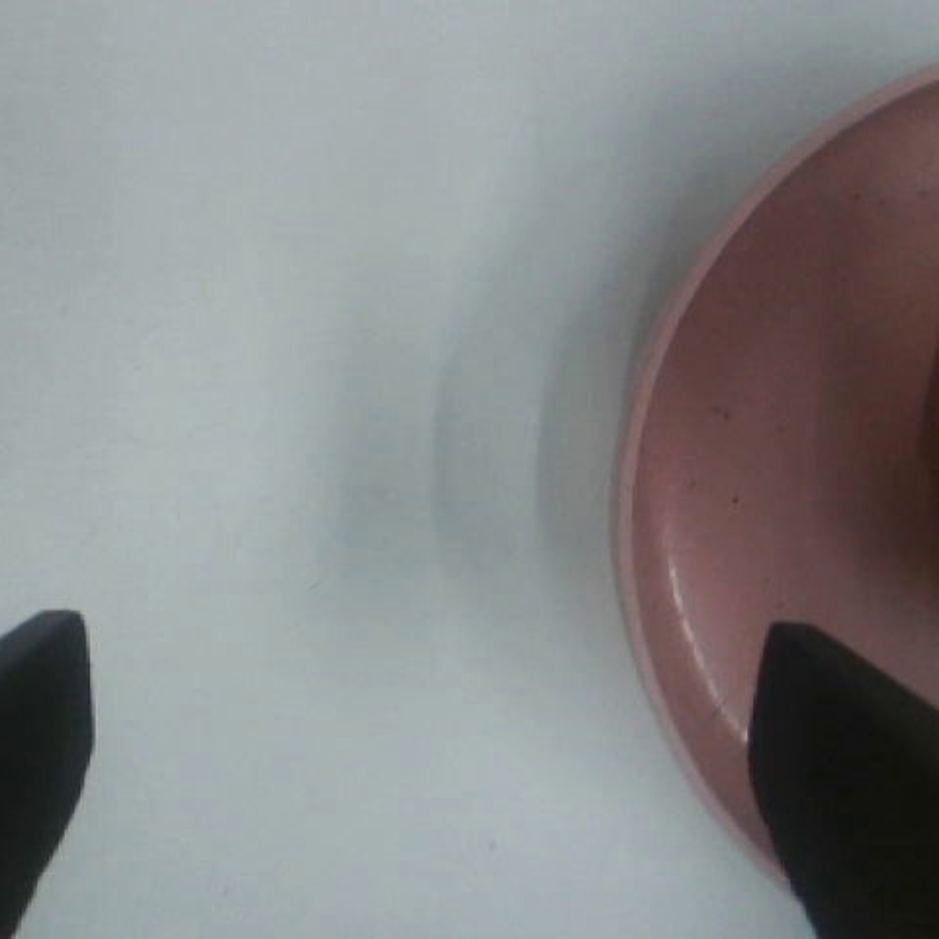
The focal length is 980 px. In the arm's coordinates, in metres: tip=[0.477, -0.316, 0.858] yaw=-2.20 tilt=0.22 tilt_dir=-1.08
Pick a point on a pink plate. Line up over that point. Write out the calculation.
Pink plate: pixel (783, 491)
Where the gripper would land: (374, 490)
Gap right in the picture ~ 0.095 m
Gap up in the picture ~ 0.001 m
Picture right, in the arm's axes = (cos(yaw), sin(yaw)) = (cos(-2.20), sin(-2.20)) = (-0.589, -0.808)
Picture up, in the arm's axes = (-sin(yaw), cos(yaw)) = (0.808, -0.589)
Move = gap right * picture right + gap up * picture up = 0.095 * (-0.589, -0.808) + 0.001 * (0.808, -0.589) = (-0.055, -0.077) m
Goal = tip + move = (0.477, -0.316) + (-0.055, -0.077) = (0.422, -0.393) m
Length of the move = sqrt((-0.055)**2 + (-0.077)**2) = 0.095 m
Lined up before the move (within 0.02 m)? 0.095 >= 0.02, so no
